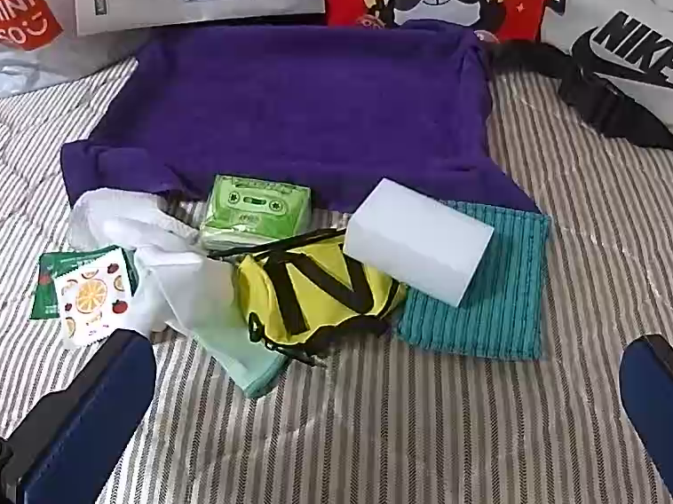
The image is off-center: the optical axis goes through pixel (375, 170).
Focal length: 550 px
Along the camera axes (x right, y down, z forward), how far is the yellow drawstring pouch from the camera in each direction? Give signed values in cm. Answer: (-4.3, 6.8, 34.0)
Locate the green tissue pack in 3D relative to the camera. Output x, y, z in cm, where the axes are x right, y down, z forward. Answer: (-9.6, 2.1, 38.0)
